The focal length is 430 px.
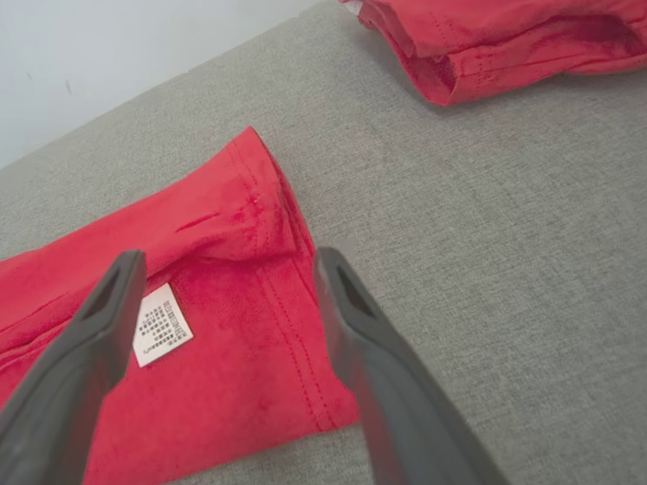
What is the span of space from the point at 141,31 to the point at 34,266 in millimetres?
391

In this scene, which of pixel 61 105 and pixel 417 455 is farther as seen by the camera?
pixel 61 105

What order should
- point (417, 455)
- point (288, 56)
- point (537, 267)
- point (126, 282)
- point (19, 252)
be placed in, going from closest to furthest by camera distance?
point (417, 455), point (126, 282), point (537, 267), point (19, 252), point (288, 56)

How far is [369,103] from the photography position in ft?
0.846

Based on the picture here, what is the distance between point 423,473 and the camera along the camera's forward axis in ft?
0.205

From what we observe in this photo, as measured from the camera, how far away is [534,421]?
0.140 m

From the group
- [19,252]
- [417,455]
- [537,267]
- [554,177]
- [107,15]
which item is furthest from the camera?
[107,15]

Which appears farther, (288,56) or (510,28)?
(288,56)

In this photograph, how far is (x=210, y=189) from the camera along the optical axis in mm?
205

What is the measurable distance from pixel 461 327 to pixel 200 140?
0.204 meters

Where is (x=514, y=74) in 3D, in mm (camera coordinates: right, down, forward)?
(87, -78, 216)

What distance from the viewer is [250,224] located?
0.582 feet

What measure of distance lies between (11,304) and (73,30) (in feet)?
1.363

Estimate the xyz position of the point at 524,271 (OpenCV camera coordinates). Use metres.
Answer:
(0.072, 0.011, 0.171)

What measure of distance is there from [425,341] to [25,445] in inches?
5.25

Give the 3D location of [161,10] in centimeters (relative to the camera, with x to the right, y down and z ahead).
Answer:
(-19.2, -27.8, 48.5)

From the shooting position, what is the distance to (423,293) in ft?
0.569

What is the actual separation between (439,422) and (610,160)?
0.170 meters

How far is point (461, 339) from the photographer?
0.525ft

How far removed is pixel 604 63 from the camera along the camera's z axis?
21.0cm

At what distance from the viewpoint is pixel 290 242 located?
184 millimetres

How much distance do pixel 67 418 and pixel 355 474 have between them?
4.15 inches
